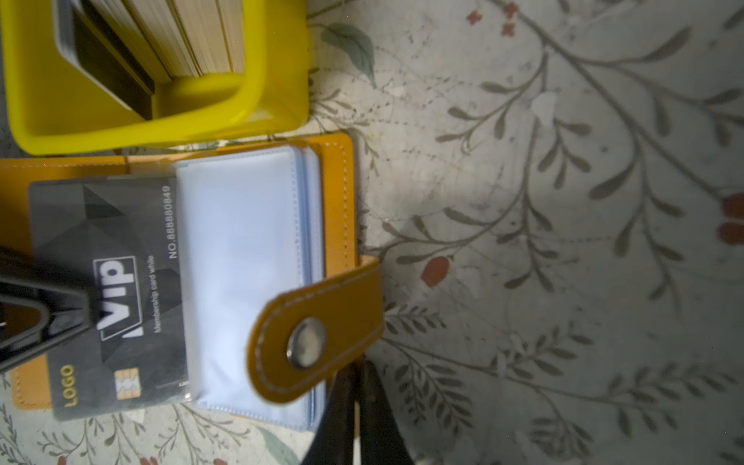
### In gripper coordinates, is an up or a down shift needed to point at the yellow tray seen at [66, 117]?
up

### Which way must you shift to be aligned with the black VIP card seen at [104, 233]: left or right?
left

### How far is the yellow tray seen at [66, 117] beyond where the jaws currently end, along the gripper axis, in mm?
~38 mm

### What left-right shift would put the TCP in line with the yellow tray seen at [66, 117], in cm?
left by 10.2 cm

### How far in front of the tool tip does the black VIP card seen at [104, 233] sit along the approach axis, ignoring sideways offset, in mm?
~28 mm

